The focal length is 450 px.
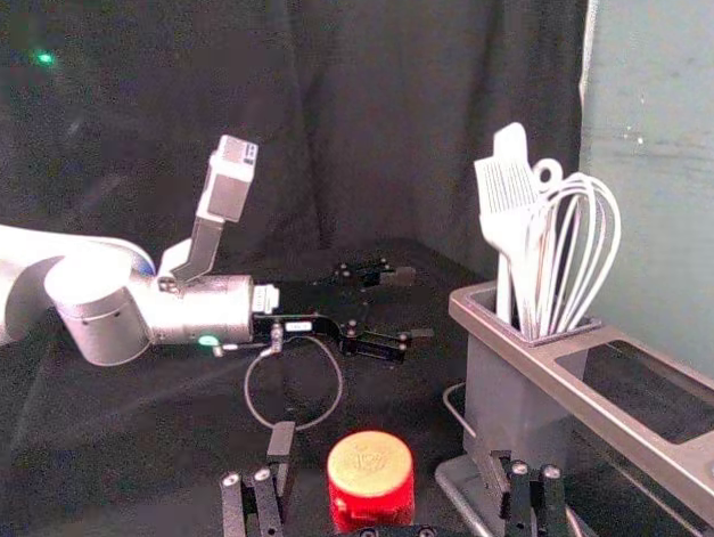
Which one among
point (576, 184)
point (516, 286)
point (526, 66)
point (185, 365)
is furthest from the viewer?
point (526, 66)

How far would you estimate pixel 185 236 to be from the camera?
0.757 m

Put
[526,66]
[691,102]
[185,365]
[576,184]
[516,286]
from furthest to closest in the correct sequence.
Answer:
[526,66], [691,102], [185,365], [516,286], [576,184]

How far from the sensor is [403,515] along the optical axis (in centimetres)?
15.0

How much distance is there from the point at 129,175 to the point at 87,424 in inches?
16.10

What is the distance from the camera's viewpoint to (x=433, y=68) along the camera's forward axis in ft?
2.449

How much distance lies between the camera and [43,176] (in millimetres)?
661

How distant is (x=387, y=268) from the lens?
0.422 meters

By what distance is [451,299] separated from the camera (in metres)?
0.285

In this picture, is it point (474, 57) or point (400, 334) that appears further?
point (474, 57)

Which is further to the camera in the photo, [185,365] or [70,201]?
[70,201]

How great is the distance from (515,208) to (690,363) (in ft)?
2.242

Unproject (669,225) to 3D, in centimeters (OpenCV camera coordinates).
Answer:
(49.6, -6.9, 70.8)

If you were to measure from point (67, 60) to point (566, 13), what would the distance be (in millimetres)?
767

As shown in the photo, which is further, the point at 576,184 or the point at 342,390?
the point at 342,390

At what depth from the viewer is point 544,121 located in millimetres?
797

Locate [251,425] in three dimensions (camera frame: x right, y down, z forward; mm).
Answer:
(-96, 143, 406)

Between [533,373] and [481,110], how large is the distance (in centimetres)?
67.7

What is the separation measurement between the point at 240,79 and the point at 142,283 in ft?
1.477

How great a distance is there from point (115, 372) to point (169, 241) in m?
0.303

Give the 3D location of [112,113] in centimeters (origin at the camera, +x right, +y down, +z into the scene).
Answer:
(-36.0, -22.8, 65.4)

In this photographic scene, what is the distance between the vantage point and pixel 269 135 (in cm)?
72.3

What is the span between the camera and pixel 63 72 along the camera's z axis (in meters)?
0.619
